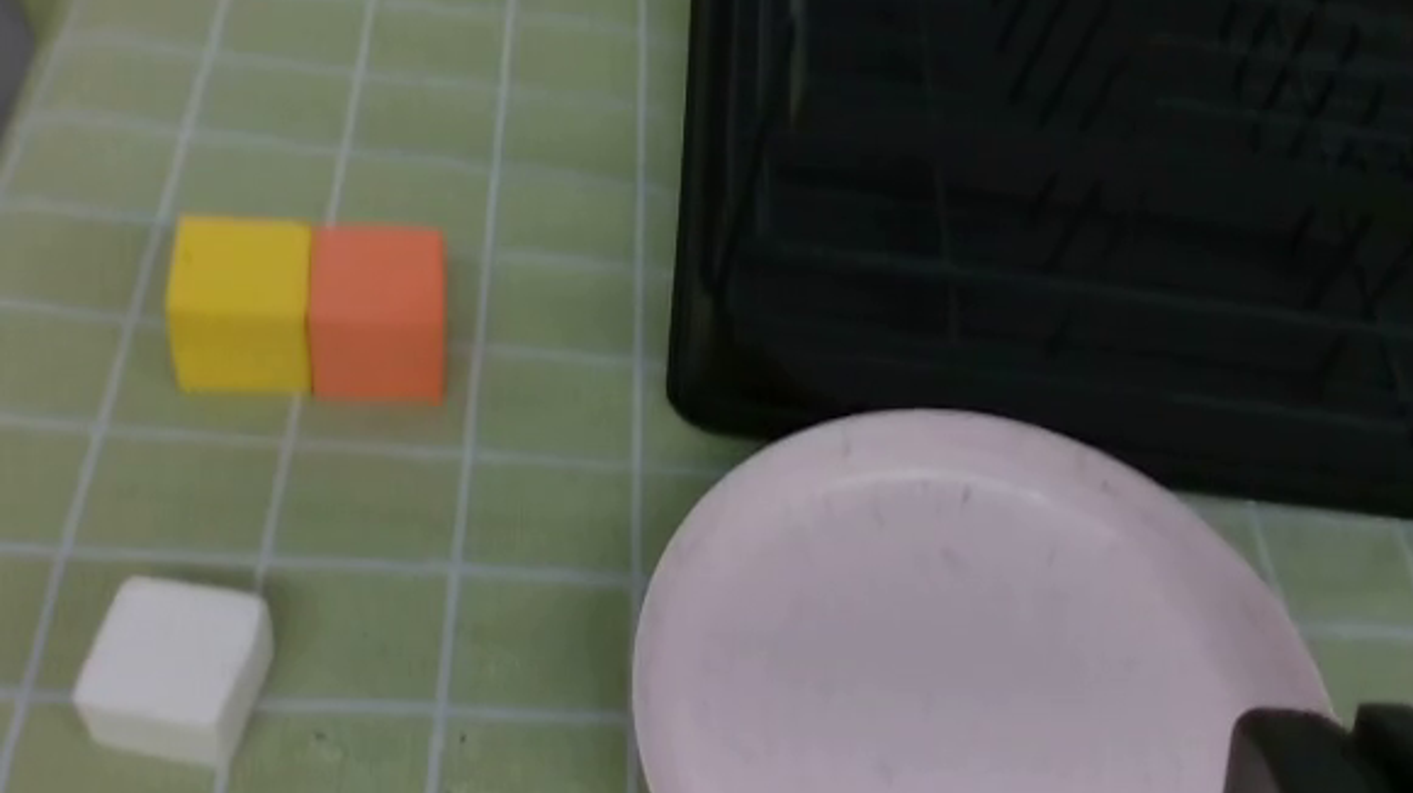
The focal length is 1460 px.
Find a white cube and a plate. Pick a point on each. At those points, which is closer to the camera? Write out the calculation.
White cube: at (171, 672), depth ~ 34.3 cm
Plate: at (949, 694), depth ~ 40.7 cm
Depths: 34.3 < 40.7
Closer to the camera: white cube
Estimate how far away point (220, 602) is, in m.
0.355
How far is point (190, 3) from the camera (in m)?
0.528
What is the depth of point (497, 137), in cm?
51.5
